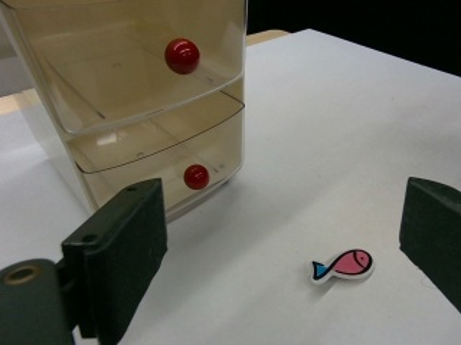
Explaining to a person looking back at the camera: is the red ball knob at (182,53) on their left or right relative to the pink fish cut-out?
right
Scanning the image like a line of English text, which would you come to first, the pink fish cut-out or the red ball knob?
the red ball knob
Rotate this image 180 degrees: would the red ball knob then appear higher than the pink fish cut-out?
no
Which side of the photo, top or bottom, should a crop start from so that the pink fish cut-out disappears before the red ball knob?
bottom
